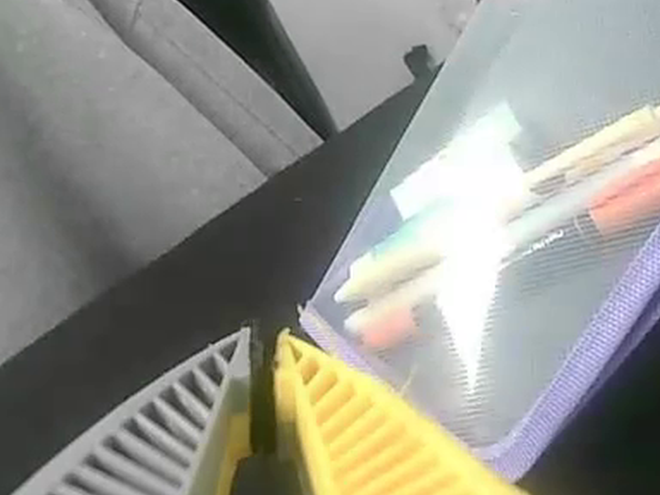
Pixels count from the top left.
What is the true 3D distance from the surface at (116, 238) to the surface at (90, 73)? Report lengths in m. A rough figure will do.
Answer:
0.14 metres
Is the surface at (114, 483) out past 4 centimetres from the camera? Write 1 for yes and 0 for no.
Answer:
1
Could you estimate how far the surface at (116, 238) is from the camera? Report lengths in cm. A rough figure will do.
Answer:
68 centimetres
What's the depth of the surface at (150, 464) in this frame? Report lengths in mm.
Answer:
98 millimetres
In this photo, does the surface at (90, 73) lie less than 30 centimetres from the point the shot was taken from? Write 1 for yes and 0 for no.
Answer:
0
